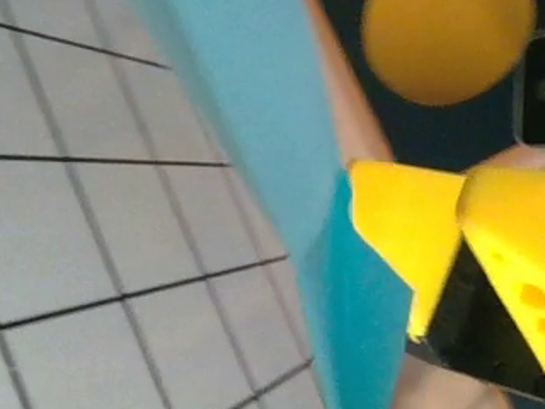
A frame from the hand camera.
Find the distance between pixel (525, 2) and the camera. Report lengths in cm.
67.9 cm
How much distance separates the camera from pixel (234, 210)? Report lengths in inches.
24.5 in
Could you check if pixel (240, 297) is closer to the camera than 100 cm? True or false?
True
